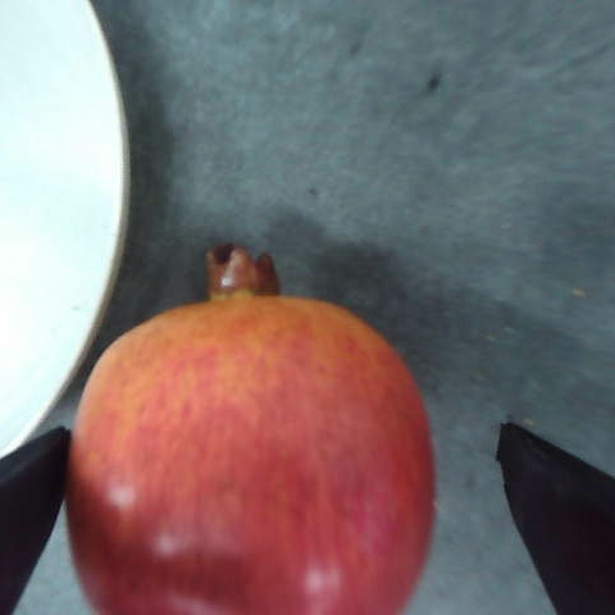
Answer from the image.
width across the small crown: 0.014 m
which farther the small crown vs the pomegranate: the small crown
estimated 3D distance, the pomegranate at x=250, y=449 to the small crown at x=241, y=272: 0.040 m
